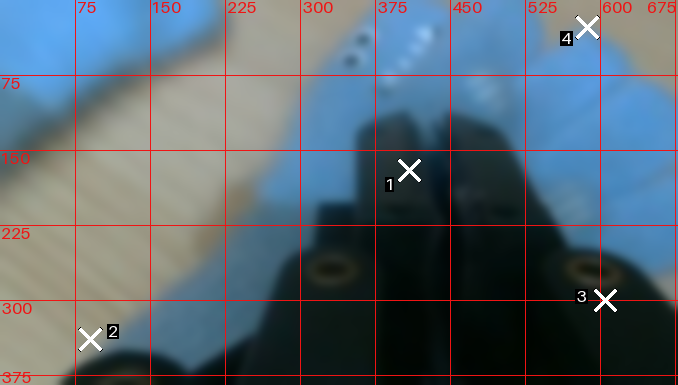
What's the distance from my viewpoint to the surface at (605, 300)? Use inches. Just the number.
2.7
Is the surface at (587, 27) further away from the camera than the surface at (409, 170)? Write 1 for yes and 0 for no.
1
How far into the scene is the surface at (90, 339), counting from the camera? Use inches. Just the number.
5.8
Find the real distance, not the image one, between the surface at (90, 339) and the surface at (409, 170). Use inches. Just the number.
3.7
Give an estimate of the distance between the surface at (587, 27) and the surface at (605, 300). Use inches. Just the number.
5.4
